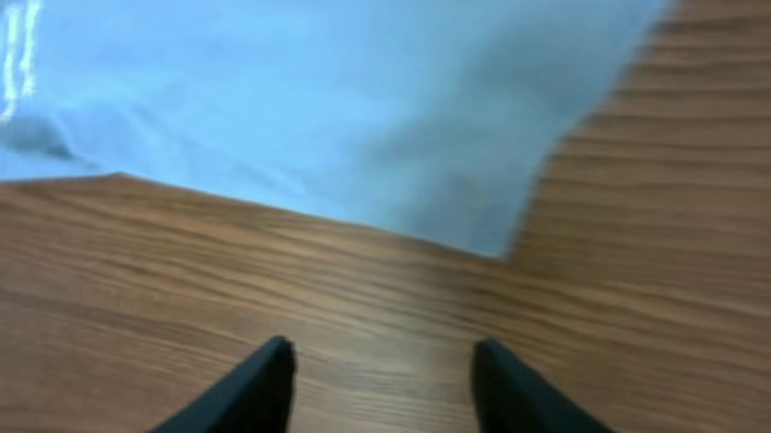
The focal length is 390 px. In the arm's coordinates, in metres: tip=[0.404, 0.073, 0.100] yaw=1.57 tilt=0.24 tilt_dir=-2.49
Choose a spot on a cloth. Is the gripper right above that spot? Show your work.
Cloth: at (376, 113)
Where the gripper would land: (415, 234)
Error right in the image ≈ -0.020 m
Error up in the image ≈ 0.060 m
Image right, in the arm's axes = (cos(yaw), sin(yaw)) = (cos(1.57), sin(1.57)) = (0.001, 1.000)
Image up, in the arm's axes = (-sin(yaw), cos(yaw)) = (-1.000, 0.001)
Move = error right × image right + error up × image up = -0.020 × (0.001, 1.000) + 0.060 × (-1.000, 0.001) = (-0.060, -0.020) m
New position = tip + move = (0.404, 0.073) + (-0.060, -0.020) = (0.344, 0.053) m
Distance to move = √((-0.060)² + (-0.020)²) = 0.063 m
Lined up (within 0.02 m)? 0.063 ≥ 0.02, so no
